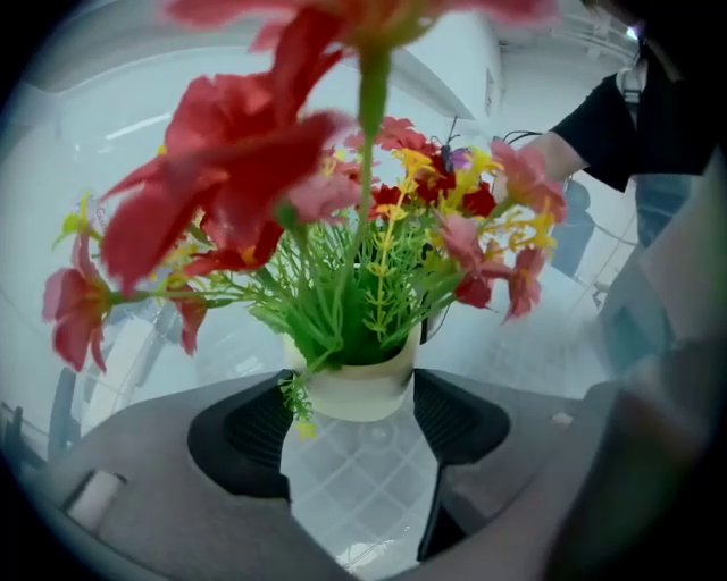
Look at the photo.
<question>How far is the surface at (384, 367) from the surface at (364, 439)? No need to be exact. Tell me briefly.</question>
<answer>approx 9 cm</answer>
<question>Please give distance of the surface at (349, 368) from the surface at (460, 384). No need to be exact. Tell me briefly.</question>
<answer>It comes to 5 cm.</answer>
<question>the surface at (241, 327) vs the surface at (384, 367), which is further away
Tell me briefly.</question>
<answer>The surface at (241, 327) is more distant.</answer>
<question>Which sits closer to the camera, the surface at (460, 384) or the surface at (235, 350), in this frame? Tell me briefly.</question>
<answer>That's the surface at (460, 384).</answer>
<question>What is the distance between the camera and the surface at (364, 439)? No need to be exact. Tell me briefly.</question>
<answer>Close to 12 cm.</answer>
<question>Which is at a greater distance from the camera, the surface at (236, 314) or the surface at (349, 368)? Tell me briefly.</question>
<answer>The surface at (236, 314) sits farther back.</answer>
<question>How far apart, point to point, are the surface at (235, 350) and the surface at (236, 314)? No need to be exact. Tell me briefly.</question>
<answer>~6 cm</answer>
